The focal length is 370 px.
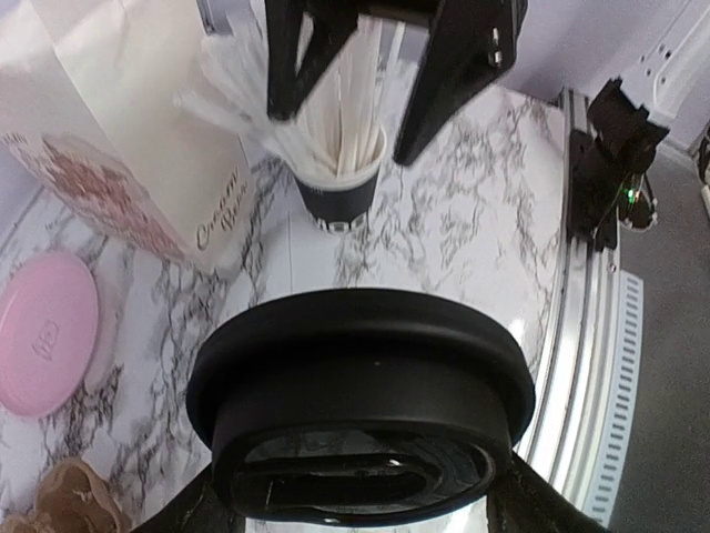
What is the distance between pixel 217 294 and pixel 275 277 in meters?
0.06

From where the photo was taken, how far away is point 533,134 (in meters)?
0.46

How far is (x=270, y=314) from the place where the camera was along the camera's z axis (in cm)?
6.7

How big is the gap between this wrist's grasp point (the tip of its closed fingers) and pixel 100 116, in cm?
22.3

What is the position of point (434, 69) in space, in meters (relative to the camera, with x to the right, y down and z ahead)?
(0.025, -0.070, 0.114)

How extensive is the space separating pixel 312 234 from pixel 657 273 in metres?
0.42

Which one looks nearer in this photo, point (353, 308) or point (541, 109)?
point (353, 308)

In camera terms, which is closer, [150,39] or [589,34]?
[150,39]

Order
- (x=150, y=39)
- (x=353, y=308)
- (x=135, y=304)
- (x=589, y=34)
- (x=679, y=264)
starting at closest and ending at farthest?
(x=353, y=308) < (x=150, y=39) < (x=135, y=304) < (x=679, y=264) < (x=589, y=34)

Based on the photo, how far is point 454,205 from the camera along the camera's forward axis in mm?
400

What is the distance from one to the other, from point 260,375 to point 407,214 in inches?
13.59

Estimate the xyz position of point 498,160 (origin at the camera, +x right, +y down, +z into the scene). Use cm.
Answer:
(17.0, -14.1, 43.2)

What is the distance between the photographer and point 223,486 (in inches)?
2.70

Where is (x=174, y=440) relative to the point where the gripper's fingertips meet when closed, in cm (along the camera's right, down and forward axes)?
(-17.3, 9.9, 19.9)

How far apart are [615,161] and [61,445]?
67.8 cm

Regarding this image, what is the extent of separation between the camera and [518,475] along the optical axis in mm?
71

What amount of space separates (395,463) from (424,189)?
0.37 m

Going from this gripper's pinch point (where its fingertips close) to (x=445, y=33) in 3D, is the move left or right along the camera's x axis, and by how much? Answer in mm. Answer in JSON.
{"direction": "right", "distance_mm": 27}

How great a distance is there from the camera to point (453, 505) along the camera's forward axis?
8.9 centimetres

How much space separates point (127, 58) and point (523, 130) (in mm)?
471

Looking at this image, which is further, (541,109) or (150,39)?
(541,109)

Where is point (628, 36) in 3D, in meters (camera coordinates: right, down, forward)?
(0.409, -0.364, 0.393)

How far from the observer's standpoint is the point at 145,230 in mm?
307

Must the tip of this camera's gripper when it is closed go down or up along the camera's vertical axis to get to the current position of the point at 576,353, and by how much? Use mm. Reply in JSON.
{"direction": "down", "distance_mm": 27}

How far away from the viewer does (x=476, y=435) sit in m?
0.06

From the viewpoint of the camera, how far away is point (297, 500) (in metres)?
0.09

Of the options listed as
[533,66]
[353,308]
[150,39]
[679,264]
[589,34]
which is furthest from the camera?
[533,66]
